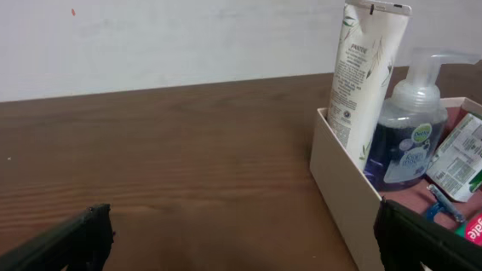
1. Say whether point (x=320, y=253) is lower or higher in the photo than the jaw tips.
lower
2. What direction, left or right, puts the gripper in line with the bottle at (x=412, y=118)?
right
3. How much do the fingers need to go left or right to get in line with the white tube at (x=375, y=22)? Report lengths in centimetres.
right: 11.8
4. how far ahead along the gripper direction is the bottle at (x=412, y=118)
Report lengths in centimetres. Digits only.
17.8
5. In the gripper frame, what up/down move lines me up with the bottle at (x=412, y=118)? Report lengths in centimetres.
down: 5.0
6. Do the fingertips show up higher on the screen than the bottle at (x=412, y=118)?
no
